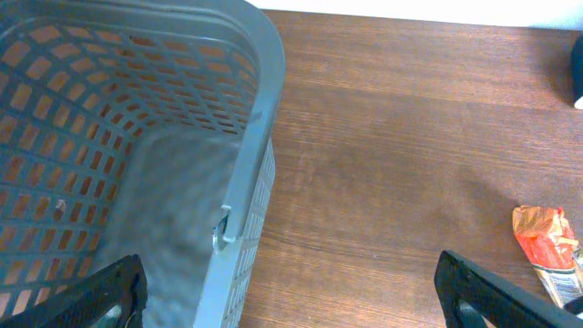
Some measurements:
* **estimated depth of the basket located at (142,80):** 35 centimetres
* **forward distance from the jaw tips along the tool axis to the orange-red packet:** 22 centimetres
* **lateral and vertical TCP move to the basket:** 18 centimetres left; 1 centimetre up
